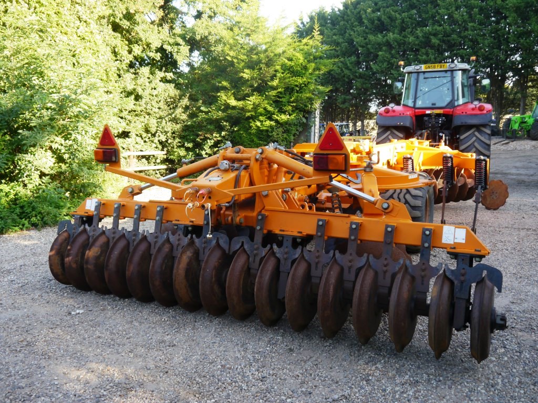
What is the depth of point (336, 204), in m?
4.705
